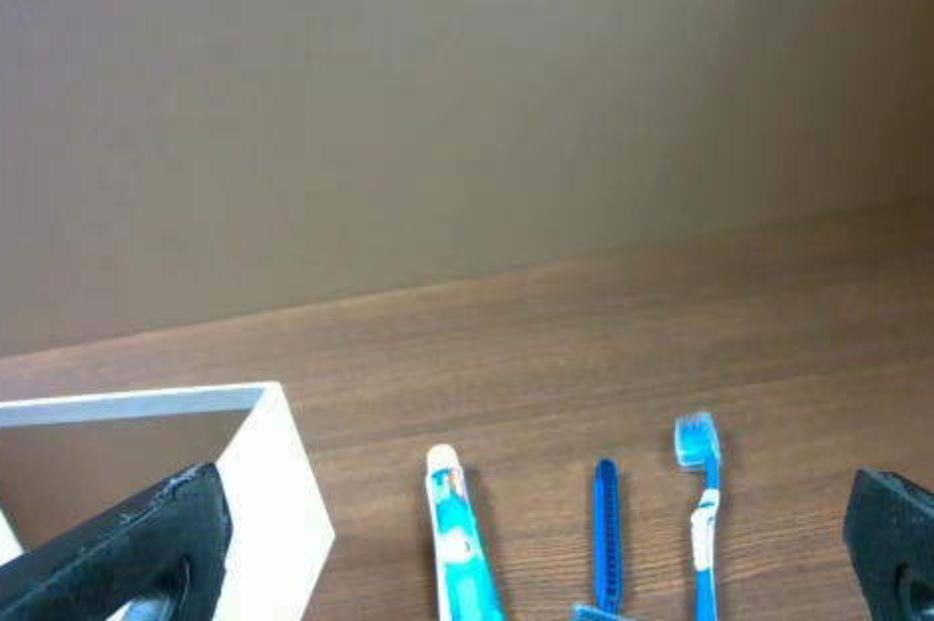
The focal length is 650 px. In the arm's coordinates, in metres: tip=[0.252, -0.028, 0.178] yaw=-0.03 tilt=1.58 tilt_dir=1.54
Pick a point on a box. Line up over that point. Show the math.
Box: at (70, 452)
Going straight down, the gripper lands: below the picture
Offset right in the picture ≈ -0.266 m
Offset up in the picture ≈ 0.182 m
Picture right, in the arm's axes = (cos(yaw), sin(yaw)) = (cos(-0.03), sin(-0.03)) = (1.000, -0.030)
Picture up, in the arm's axes = (-sin(yaw), cos(yaw)) = (0.030, 1.000)
Move = offset right × picture right + offset up × picture up = -0.266 × (1.000, -0.030) + 0.182 × (0.030, 1.000) = (-0.261, 0.190) m
New position = tip + move = (0.252, -0.028) + (-0.261, 0.190) = (-0.009, 0.162) m
Length of the move = √((-0.261)² + 0.190²) = 0.323 m
Lined up already (within 0.02 m)? 0.323 ≥ 0.02, so no
